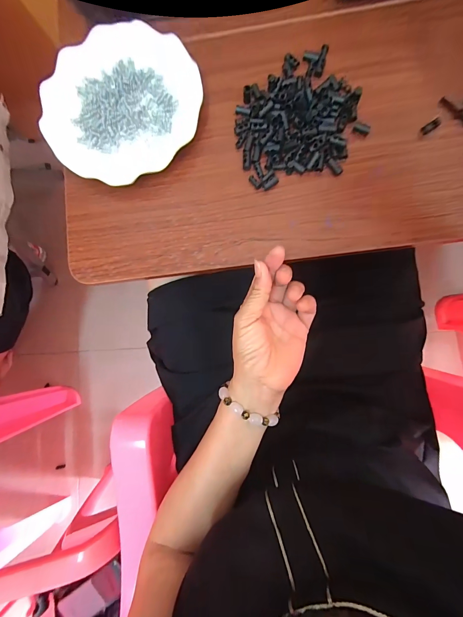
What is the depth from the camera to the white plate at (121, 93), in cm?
34.4
